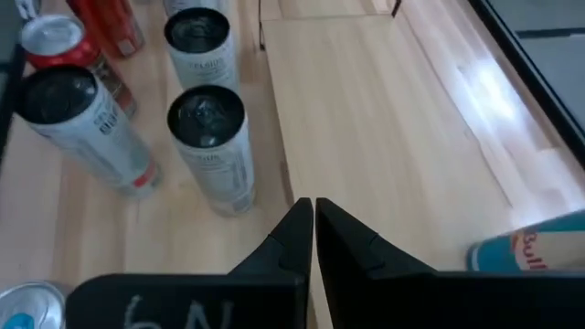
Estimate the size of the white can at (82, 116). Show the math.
Real span ≈ 14.7 cm
Edges: (30, 77), (160, 174)
Apparent span = √((160 − 30)² + (174 − 77)²) = 162 px
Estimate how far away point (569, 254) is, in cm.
18.8
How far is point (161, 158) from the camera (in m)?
0.36
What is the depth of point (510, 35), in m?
0.48
